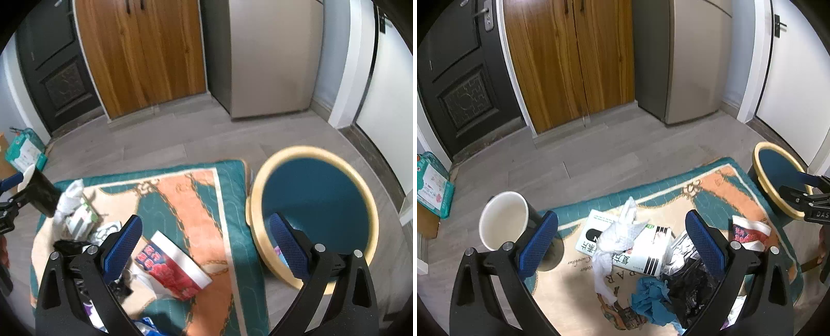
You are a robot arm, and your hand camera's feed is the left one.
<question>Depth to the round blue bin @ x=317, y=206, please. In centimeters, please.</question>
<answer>About 31 cm from the camera.</answer>
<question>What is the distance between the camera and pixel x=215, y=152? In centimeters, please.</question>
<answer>Close to 64 cm.</answer>
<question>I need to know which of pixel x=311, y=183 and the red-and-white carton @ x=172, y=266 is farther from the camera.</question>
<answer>Pixel x=311, y=183 is the more distant one.</answer>
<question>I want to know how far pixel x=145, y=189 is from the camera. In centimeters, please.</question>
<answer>It's about 27 cm away.</answer>
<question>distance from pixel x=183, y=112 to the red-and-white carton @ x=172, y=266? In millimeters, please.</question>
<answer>829 mm or so.</answer>
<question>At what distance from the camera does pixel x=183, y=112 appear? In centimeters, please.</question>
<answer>It's roughly 86 cm from the lens.</answer>
